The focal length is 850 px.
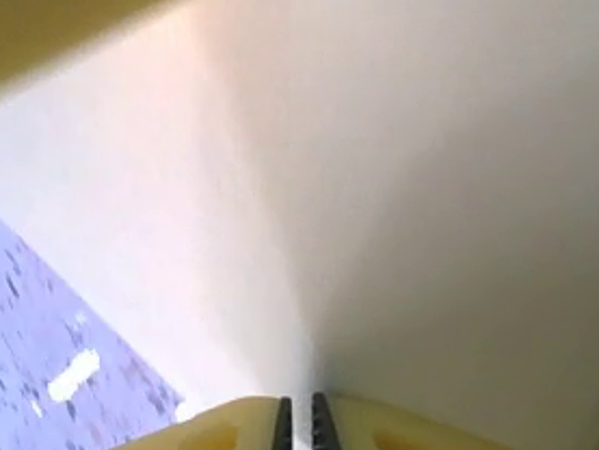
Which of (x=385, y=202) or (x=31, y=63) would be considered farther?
(x=385, y=202)

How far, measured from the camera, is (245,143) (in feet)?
0.29

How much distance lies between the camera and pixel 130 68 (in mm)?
95

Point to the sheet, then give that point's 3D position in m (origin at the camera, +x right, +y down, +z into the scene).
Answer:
(528, 94), at (0.017, -0.010, 0.063)

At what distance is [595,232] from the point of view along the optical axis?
0.212ft

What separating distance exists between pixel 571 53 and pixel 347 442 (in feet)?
0.13

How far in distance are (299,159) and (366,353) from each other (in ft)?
0.07

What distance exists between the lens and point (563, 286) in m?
0.07

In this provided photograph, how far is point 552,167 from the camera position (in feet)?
0.21

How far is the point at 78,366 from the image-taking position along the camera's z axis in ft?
0.45

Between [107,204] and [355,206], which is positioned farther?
[107,204]

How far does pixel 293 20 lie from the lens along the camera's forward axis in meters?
0.08

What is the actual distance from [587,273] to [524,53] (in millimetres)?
18

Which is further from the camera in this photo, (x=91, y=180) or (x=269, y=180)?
(x=91, y=180)

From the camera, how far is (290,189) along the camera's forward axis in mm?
86

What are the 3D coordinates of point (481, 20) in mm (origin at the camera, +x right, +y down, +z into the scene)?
(14, -16, 63)

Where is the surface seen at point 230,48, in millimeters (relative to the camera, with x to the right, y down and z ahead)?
(-7, -18, 83)
